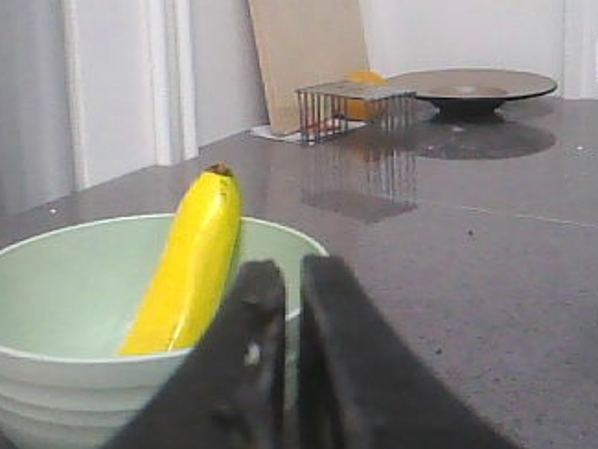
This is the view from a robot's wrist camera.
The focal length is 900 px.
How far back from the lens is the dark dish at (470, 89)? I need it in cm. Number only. 131.9
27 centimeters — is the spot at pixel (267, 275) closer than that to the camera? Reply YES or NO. YES
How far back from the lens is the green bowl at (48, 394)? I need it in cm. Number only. 40.3
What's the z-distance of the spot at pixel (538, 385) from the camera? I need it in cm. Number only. 56.7
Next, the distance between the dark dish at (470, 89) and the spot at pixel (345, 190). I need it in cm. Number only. 45.4
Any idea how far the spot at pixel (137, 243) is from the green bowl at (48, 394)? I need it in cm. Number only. 18.7
